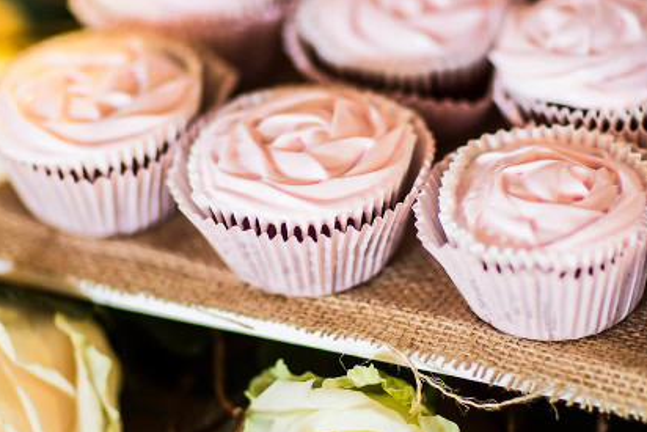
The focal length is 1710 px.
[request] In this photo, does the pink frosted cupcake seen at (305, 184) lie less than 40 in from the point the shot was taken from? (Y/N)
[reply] Y.
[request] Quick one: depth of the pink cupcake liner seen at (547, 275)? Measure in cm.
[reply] About 46.0 cm.
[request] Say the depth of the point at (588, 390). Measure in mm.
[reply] About 471 mm.
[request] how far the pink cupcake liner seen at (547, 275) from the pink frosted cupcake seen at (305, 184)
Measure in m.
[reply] About 0.076 m.
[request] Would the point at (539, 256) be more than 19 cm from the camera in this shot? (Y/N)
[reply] Y.
